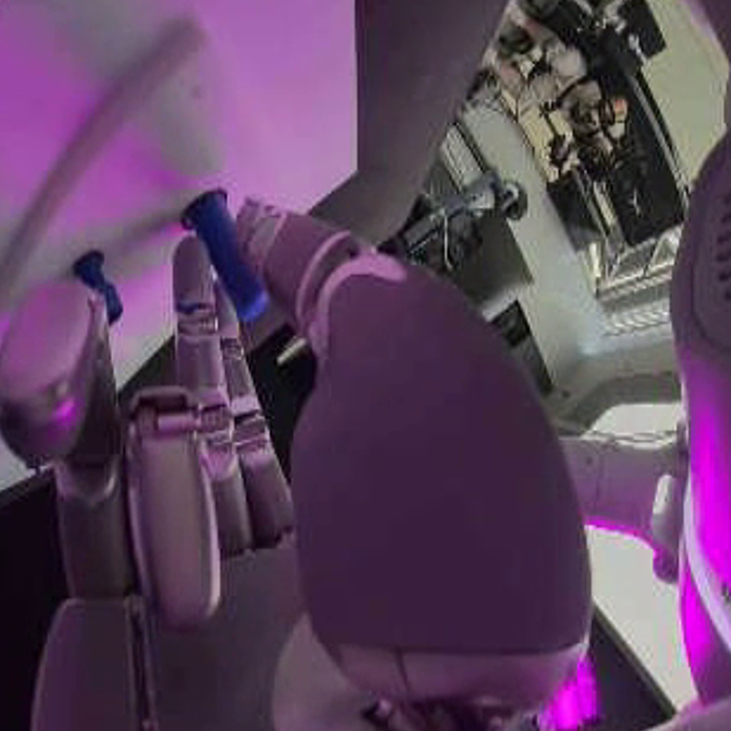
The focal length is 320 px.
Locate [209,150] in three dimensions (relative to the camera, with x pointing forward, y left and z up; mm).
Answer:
(94, 53, 62)

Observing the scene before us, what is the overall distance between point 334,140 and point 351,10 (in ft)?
0.242

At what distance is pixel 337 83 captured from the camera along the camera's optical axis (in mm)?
120

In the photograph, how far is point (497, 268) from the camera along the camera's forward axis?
140.9 centimetres

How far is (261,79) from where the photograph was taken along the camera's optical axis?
0.287 ft

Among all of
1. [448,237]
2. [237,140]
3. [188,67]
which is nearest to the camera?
[188,67]

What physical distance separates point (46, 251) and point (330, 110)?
129 millimetres

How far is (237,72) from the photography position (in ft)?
0.253

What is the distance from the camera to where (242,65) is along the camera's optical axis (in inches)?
3.00

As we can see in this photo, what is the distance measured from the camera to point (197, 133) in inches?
3.25

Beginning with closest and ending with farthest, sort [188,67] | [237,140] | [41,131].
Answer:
[41,131], [188,67], [237,140]

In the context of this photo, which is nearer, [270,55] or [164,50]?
[164,50]

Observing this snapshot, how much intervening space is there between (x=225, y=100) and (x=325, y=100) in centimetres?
5.6

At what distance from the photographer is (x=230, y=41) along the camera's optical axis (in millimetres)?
66

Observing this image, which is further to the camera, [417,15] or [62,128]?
[417,15]

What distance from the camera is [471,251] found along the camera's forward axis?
141.6 cm

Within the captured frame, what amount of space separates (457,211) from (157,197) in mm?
1431

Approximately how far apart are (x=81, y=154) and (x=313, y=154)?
122mm

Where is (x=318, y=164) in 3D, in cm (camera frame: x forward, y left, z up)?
(17.0, 2.5, 9.4)

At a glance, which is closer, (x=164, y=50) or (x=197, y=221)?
(x=164, y=50)

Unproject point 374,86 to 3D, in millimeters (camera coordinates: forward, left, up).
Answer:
(145, -10, 118)

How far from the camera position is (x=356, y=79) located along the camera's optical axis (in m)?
0.126
